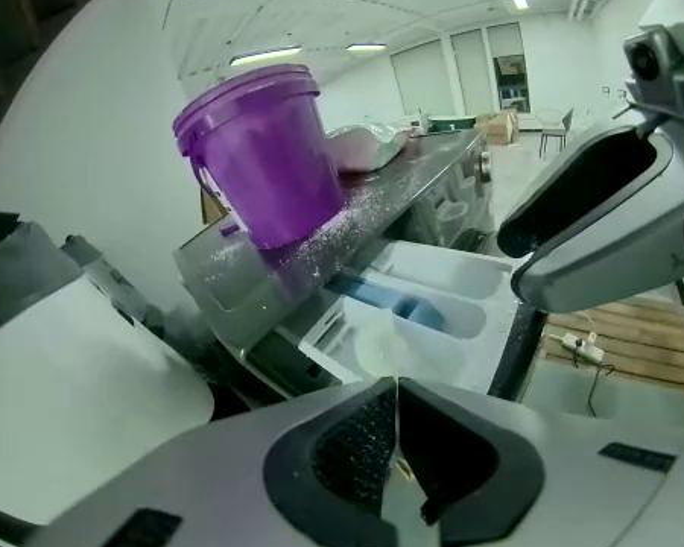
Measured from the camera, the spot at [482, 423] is 2.2in away.
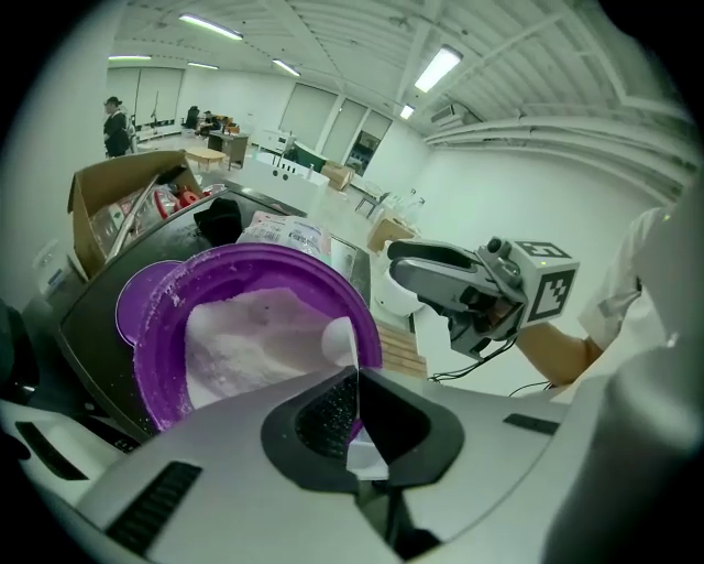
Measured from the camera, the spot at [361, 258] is 20.0in away.
